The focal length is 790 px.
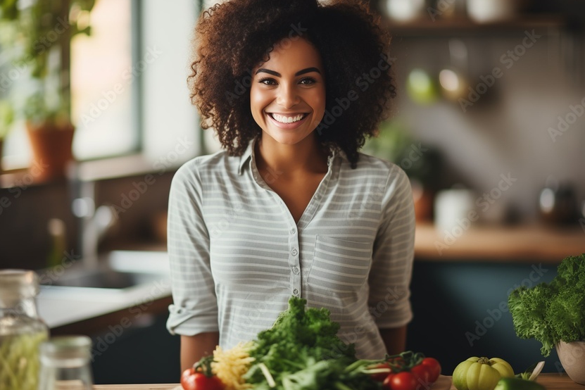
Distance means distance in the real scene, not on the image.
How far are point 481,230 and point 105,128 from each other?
184 cm

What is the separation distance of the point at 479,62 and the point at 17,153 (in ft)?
8.01

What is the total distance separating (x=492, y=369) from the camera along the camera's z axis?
1.38 metres

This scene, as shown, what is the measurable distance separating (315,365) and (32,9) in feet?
6.33

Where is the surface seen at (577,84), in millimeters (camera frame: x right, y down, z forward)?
(1474, -573, 4065)

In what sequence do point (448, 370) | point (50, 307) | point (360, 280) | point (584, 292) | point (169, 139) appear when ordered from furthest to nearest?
point (169, 139) → point (448, 370) → point (50, 307) → point (360, 280) → point (584, 292)

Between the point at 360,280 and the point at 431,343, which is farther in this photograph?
the point at 431,343

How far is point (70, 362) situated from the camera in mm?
1061

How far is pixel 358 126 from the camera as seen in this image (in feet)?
5.92

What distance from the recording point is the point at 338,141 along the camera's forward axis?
70.9 inches

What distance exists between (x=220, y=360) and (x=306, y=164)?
59cm

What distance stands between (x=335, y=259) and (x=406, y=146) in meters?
2.66

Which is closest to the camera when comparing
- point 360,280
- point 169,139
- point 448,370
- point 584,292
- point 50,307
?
point 584,292

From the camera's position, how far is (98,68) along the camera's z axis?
3407 millimetres

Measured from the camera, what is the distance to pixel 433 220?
4135mm

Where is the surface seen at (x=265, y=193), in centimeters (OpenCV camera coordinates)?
(-6, 0, 168)

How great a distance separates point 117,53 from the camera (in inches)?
141

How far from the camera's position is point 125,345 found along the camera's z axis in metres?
2.49

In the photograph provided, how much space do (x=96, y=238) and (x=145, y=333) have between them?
697 millimetres

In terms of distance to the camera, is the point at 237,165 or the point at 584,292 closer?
the point at 584,292

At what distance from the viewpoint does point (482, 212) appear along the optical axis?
4049 mm

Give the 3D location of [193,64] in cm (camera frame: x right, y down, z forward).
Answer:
(-23, -30, 183)
